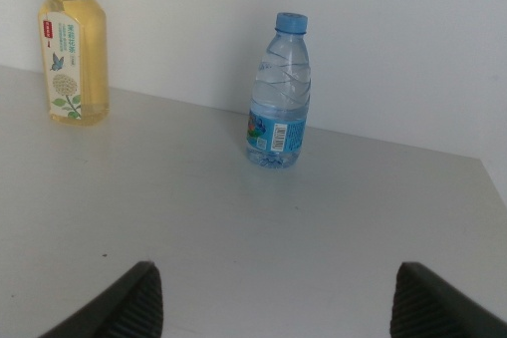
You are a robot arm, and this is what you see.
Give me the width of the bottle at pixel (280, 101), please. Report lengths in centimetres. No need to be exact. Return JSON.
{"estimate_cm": 6}

